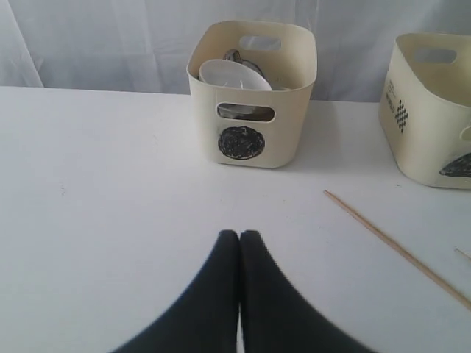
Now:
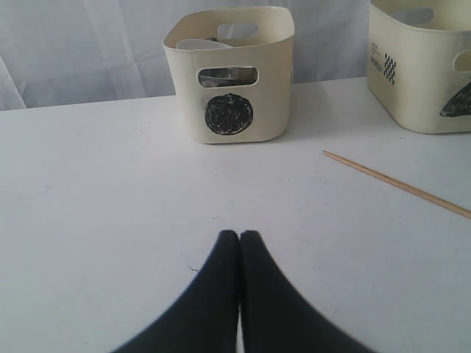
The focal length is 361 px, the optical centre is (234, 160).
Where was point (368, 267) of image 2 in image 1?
[347, 328]
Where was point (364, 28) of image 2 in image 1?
[386, 52]
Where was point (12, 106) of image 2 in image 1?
[28, 81]
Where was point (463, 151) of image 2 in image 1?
[454, 211]
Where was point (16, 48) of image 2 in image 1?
[37, 25]
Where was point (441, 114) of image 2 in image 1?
[440, 172]
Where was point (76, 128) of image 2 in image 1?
[92, 122]
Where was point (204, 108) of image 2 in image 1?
[219, 135]
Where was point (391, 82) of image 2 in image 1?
[400, 130]
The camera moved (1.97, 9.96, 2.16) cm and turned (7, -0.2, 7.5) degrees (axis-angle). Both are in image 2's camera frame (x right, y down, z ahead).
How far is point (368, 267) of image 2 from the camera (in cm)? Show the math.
In image 1: (347, 328)
Lens distortion: small
With the camera's turn undone = (347, 328) rotated by (-7, 0.2, -7.5) degrees = (381, 367)
Disparity in y = 367 - 267 = 100 px
Pixels from centre = 367 - 160 = 207 px
Depth = (focal length · move down - pixels from centre · move ahead) / disparity = (361 · 9.96 - 207 · 2.16) / 100 = (3595.56 - 447.12) / 100 = 3148.44 / 100 = 31.5 cm
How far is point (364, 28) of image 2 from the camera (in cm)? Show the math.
In image 1: (386, 52)
Lens distortion: small
With the camera's turn undone = (386, 52) rotated by (-7, 0.2, -7.5) degrees = (371, 80)
Disparity in y = 80 - 28 = 52 px
Pixels from centre = 80 - 160 = -80 px
Depth = (focal length · move down - pixels from centre · move ahead) / disparity = (361 · 9.96 - (-80) · 2.16) / 52 = (3595.56 - (-172.8)) / 52 = 3768.36 / 52 = 72.5 cm
